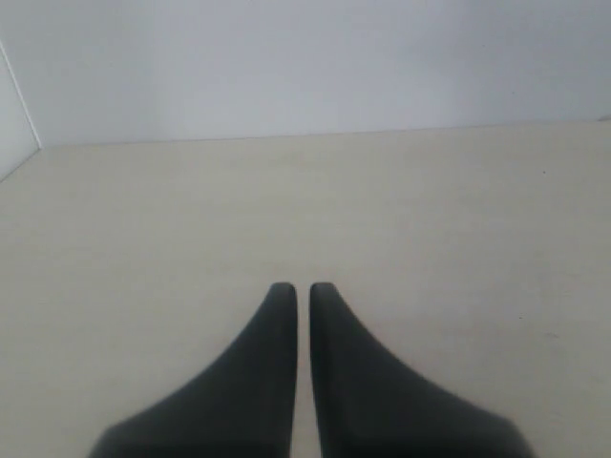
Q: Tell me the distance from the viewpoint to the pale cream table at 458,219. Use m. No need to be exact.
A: 0.44 metres
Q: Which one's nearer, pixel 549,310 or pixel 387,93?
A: pixel 549,310
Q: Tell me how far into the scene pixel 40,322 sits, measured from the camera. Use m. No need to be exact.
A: 0.36 metres
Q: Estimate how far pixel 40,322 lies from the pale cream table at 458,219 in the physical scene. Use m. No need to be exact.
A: 0.36 metres
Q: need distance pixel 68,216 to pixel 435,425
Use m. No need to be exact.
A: 0.50 metres
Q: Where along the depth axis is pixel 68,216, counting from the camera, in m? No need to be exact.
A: 0.49 metres
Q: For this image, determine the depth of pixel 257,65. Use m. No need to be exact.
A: 0.57 metres
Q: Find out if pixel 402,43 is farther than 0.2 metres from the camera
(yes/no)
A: yes
